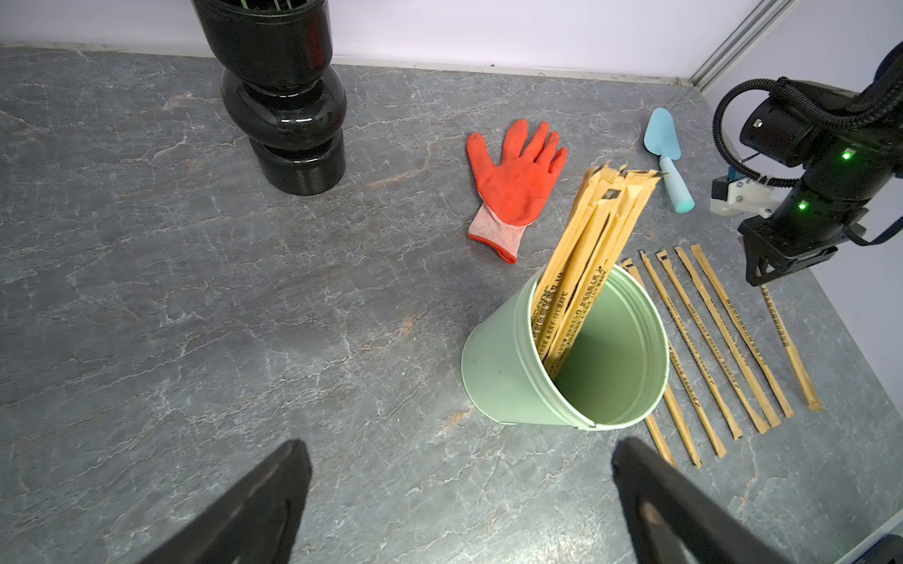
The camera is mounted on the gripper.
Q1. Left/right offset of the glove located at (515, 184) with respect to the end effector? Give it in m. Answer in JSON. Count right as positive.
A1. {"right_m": 0.081}

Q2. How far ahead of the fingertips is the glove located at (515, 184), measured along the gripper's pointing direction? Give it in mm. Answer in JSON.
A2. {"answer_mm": 369}

